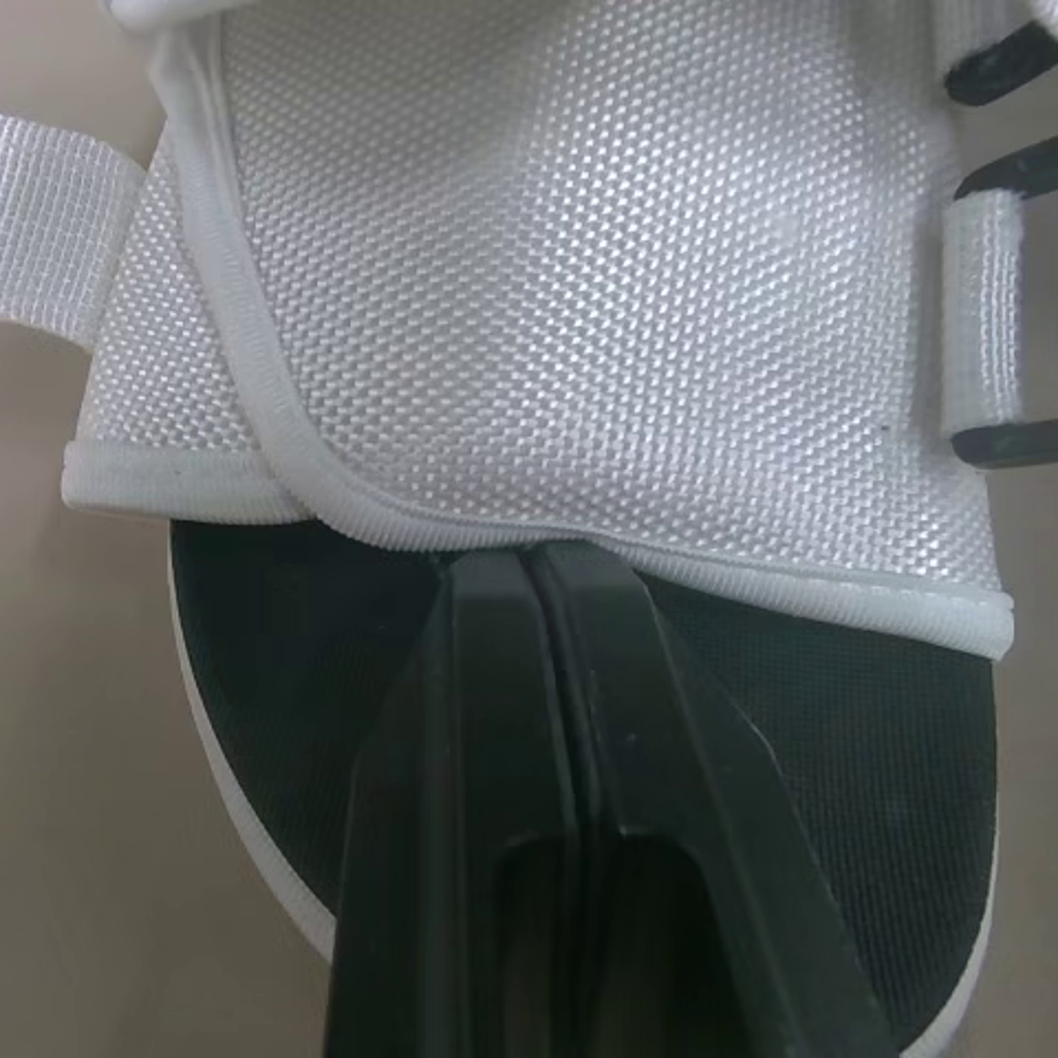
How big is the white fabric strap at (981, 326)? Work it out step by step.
Physical span ~ 2.7 cm
Edges: (981, 192), (981, 424)
Apparent span = 424 - 192 = 232 px
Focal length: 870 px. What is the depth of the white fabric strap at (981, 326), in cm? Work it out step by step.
Distance = focal length * physical span / apparent span = 870 * 2.7 / 232 = 10.1 cm
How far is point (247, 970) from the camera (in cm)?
9.0
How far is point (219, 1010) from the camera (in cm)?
8.9
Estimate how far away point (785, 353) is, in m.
0.096
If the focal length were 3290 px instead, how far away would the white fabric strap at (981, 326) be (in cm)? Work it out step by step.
Distance = focal length * physical span / apparent span = 3290 * 2.7 / 232 = 38.3 cm
